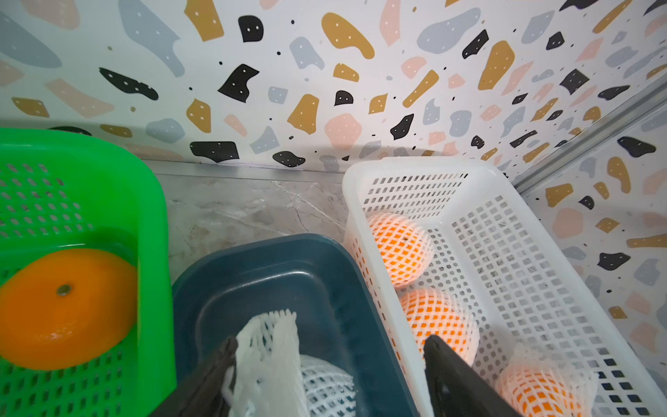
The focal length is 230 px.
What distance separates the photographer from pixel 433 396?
86 millimetres

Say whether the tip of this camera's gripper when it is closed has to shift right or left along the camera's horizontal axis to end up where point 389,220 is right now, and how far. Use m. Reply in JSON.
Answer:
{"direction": "right", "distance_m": 0.067}

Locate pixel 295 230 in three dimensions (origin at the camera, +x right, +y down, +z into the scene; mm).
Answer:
(-43, 17, 293)

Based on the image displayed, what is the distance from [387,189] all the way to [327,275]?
4.62 inches

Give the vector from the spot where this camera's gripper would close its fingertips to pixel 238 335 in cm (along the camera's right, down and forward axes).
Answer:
(-7.7, 4.3, 10.3)

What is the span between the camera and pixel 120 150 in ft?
0.562

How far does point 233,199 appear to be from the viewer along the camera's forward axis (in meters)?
0.283

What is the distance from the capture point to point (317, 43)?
0.735 ft

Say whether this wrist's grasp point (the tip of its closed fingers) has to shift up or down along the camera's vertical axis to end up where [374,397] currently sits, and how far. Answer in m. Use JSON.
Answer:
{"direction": "down", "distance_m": 0.088}

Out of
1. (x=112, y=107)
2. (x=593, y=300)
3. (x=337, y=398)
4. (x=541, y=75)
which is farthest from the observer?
(x=541, y=75)

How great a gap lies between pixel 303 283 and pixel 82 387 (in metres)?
0.180

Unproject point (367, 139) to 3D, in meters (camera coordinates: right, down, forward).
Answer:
(0.056, -0.106, 0.345)

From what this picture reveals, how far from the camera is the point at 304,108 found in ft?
0.925

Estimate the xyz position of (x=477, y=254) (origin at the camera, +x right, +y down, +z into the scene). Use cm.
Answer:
(20.8, 5.0, 33.0)

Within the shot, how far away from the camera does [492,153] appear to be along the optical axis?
0.437m

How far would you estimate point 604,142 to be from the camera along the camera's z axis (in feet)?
1.385

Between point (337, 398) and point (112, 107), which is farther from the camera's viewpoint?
point (112, 107)

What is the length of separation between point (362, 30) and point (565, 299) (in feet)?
1.141

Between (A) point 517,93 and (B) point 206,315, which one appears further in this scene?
(A) point 517,93

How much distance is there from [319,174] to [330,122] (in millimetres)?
79

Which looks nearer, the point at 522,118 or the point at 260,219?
the point at 260,219

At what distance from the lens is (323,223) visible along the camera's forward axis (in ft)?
1.027

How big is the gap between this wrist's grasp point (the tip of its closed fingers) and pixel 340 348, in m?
0.156

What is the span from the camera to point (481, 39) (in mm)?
255

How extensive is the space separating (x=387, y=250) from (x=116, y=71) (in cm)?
29.1

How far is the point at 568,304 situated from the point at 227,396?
354 mm

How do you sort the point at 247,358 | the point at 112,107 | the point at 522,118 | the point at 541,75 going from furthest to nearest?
the point at 522,118 → the point at 541,75 → the point at 112,107 → the point at 247,358
